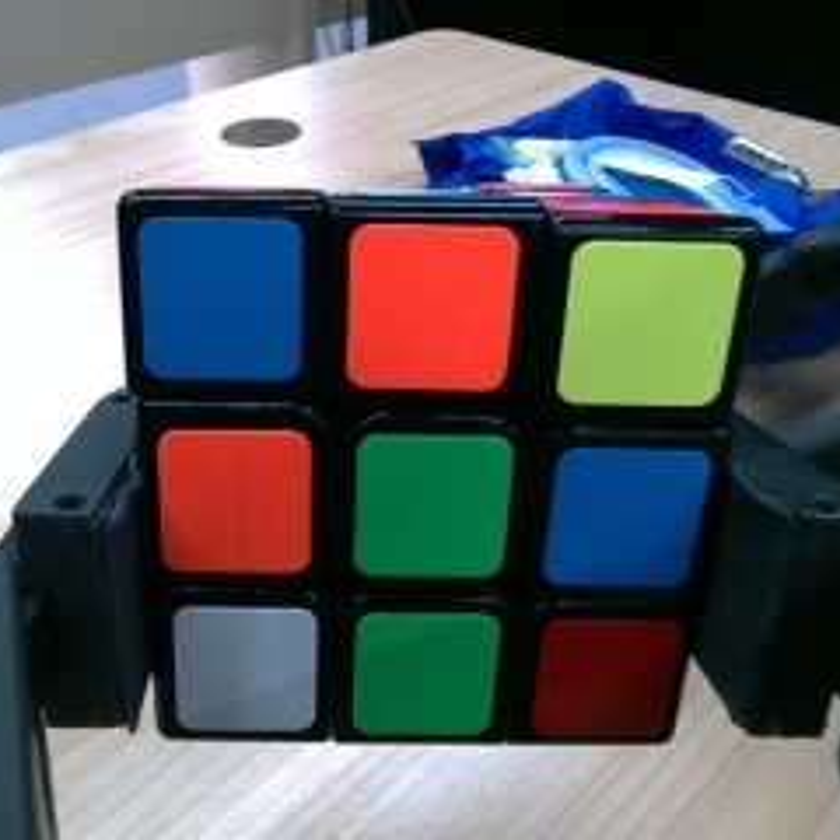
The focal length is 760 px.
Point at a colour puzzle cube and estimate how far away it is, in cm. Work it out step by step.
Location: (432, 365)
Edges: (136, 461), (721, 473)
Size in the image = √((721 − 136)² + (473 − 461)²) = 585 px
True size ≈ 6.3 cm
Distance = focal length × true size ÷ size in the image = 760 × 6.3 ÷ 585 = 8.2 cm
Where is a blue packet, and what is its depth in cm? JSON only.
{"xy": [610, 145], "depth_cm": 33.1}
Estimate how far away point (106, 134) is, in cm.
46.4
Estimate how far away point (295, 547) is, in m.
0.084
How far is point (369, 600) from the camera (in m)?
0.085
